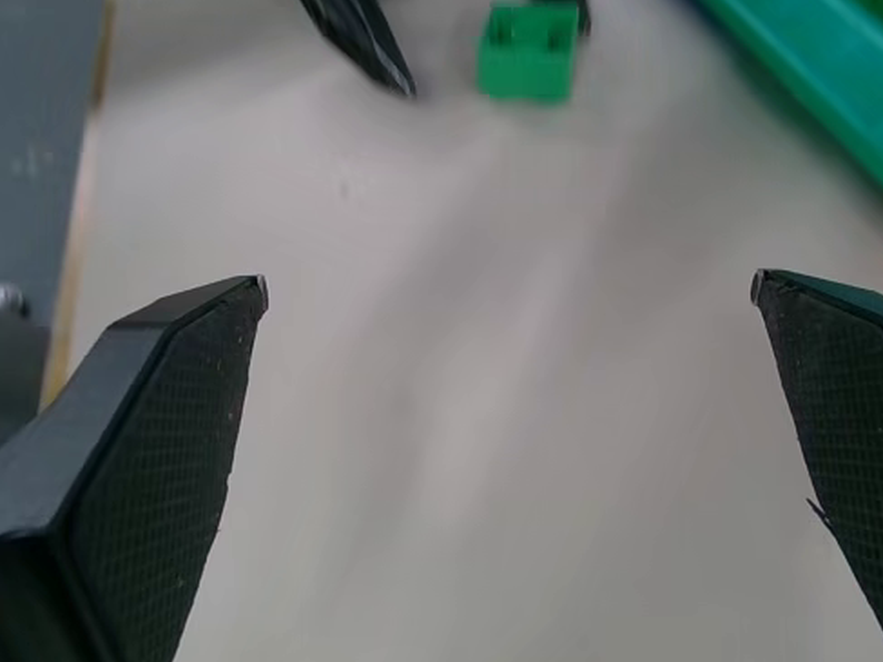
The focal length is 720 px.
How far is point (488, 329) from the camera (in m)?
0.195
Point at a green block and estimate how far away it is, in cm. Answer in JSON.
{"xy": [528, 48], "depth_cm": 24.7}
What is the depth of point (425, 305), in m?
0.202
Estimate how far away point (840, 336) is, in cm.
8.3
